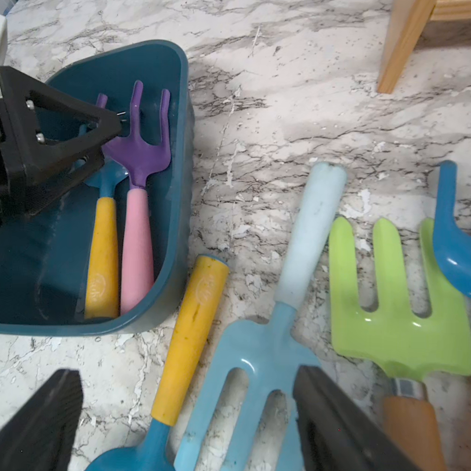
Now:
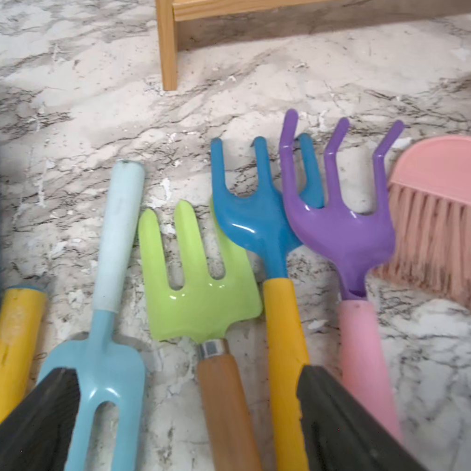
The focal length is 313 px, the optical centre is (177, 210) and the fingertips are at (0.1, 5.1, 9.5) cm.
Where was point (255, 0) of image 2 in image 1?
out of view
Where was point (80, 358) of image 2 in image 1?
[259, 341]
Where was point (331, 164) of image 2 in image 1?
out of view
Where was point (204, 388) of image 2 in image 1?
[390, 425]
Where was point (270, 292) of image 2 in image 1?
out of view
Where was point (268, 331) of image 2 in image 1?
out of view
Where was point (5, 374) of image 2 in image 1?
[194, 329]
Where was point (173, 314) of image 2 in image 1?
[358, 334]
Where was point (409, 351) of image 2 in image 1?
out of view
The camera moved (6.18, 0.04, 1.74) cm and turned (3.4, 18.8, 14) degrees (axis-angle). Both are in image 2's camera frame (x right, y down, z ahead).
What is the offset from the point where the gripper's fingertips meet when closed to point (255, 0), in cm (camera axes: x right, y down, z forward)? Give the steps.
Same point in image 1: out of view, so can't triangulate
Depth ≈ 22.1 cm
Right of the camera ≈ 5.5 cm
Down from the camera ≈ -13.9 cm
From the fingertips = (right, down, depth) - fingertips = (5.5, -13.9, 22.1) - (0.1, 5.1, 9.5) = (5.4, -19.0, 12.6) cm
Between the fingers? no
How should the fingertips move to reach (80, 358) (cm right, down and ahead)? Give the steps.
Same point in image 1: (259, 341)
Lens distortion: small
Without the rotation = (259, 341) rotated by (-3.4, -18.8, -14) degrees = (187, 346)
Shift in x = 187 - 80 = 107 px
Pixels from centre = 187 - 177 = 10 px
Depth = (focal length * move right - pixels from centre * move ahead) / shift = (313 * 6.18 - 10 * 1.74) / 107 = (1934.34 - 17.4) / 107 = 1916.94 / 107 = 17.9 cm
Right of the camera ≈ -5.6 cm
Down from the camera ≈ 7.9 cm
From the fingertips = (right, down, depth) - fingertips = (-5.6, 7.9, 17.9) - (0.1, 5.1, 9.5) = (-5.7, 2.8, 8.4) cm
Between the fingers? no
